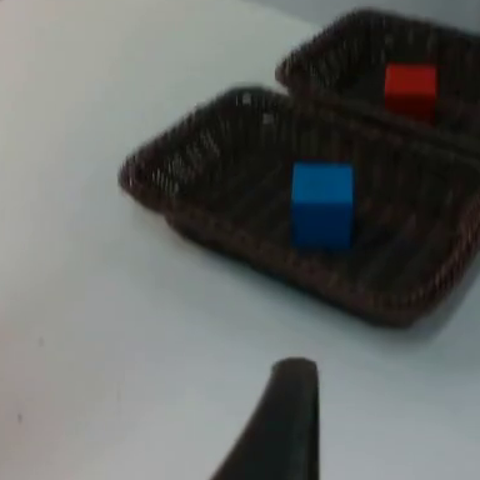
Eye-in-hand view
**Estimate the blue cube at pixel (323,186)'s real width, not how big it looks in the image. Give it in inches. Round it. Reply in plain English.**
roughly 2 inches

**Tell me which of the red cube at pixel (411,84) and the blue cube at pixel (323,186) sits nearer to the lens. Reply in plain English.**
I'd say the blue cube.

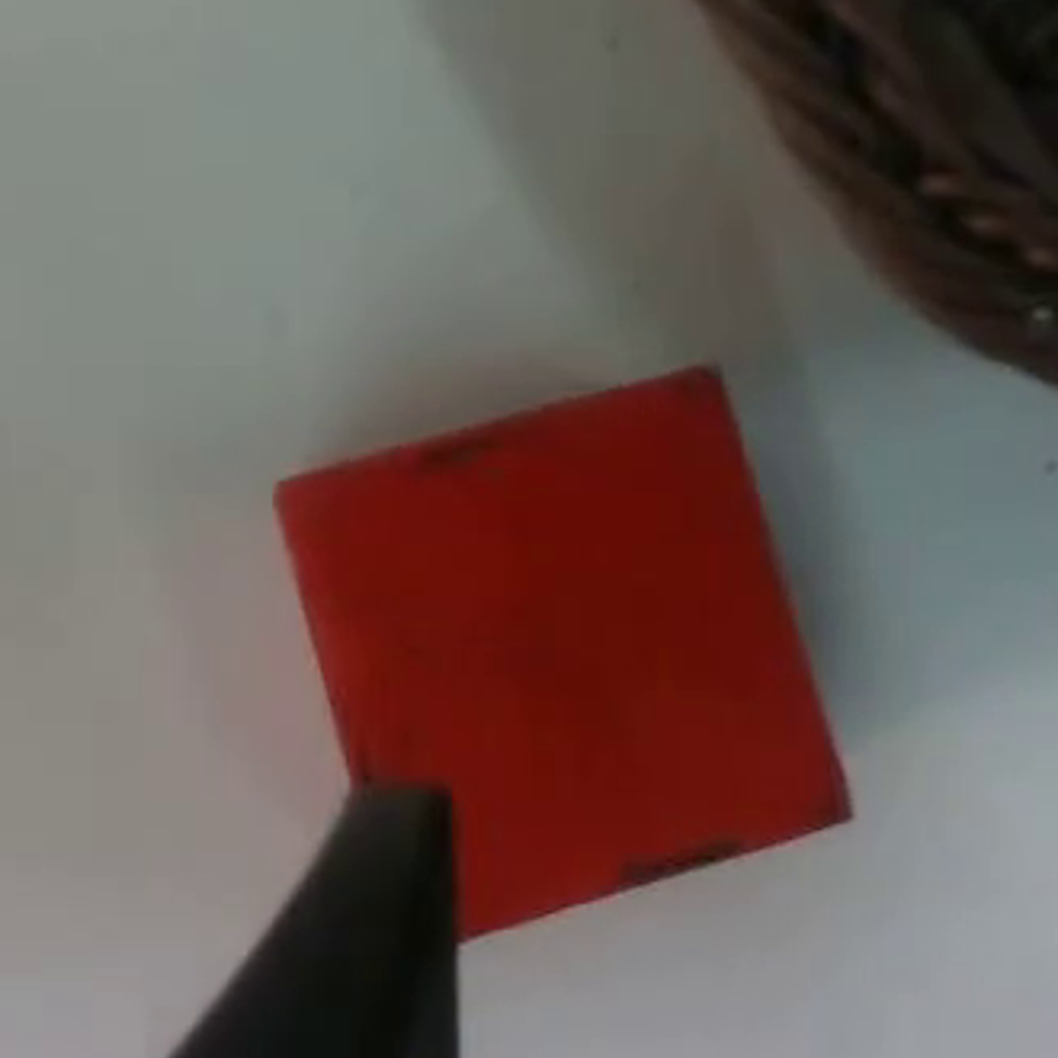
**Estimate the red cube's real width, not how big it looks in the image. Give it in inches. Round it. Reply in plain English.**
roughly 2 inches

